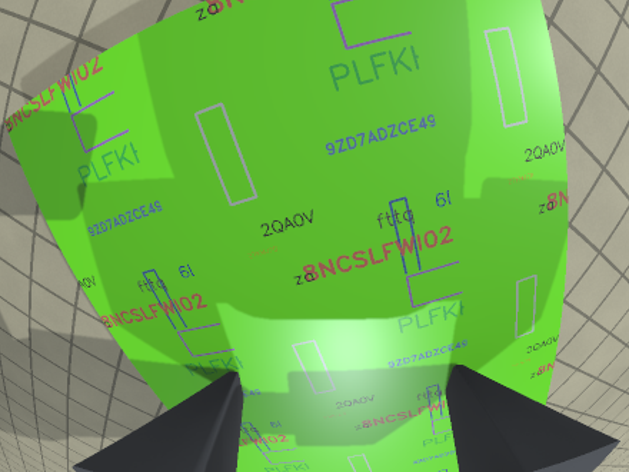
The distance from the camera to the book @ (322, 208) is 8.6 centimetres.
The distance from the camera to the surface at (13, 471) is 21.0 centimetres.
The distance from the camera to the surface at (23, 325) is 12.2 centimetres.
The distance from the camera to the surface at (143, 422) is 14.4 centimetres.
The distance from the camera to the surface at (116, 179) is 8.2 centimetres.
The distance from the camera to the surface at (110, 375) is 13.1 centimetres.
